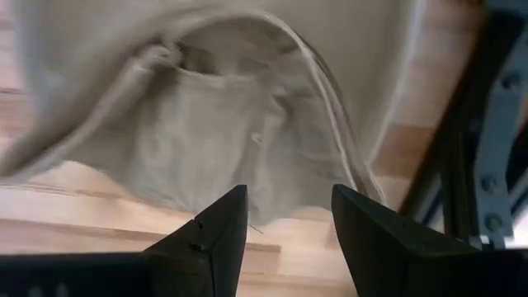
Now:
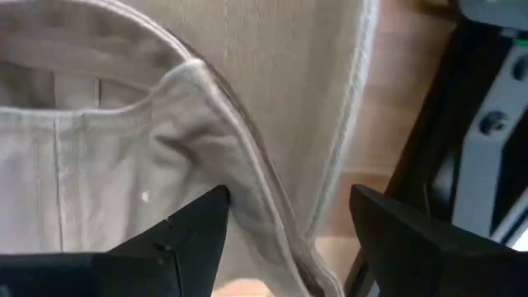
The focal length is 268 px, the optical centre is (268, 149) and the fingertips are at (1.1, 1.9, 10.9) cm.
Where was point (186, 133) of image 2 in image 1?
[291, 94]
